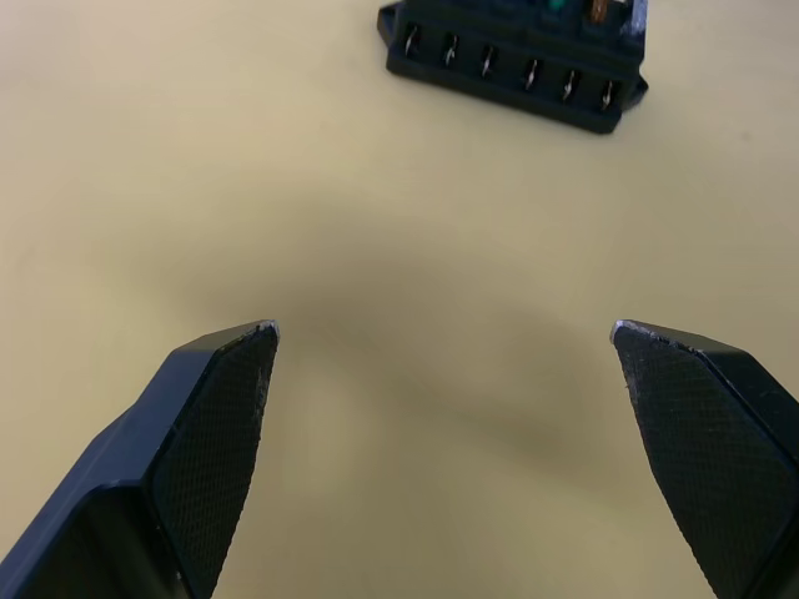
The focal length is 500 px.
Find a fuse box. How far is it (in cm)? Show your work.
Position in the image: (517, 60)
Edge pixels: (386, 66), (639, 66)
Apparent size = 639 - 386 = 253 px
True size ≈ 9.8 cm
Distance from the camera = focal length * true size / apparent size = 500 * 9.8 / 253 = 19.4 cm
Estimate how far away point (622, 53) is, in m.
0.19
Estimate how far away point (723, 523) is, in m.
0.07
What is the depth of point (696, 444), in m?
0.08
